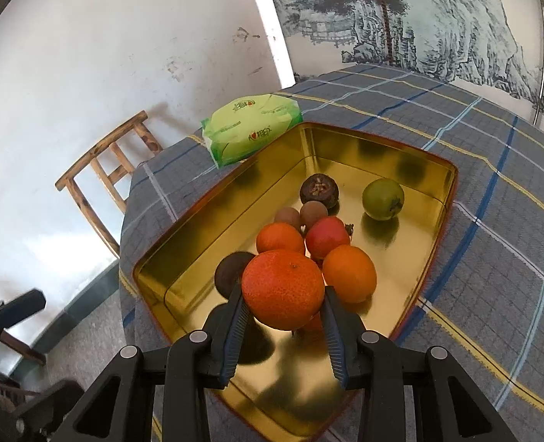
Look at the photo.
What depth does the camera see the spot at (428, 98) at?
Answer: The spot at (428, 98) sits about 35.2 cm away.
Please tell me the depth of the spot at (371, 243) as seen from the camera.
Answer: Close to 18.5 cm.
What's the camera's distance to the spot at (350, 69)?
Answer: The spot at (350, 69) sits about 54.6 cm away.
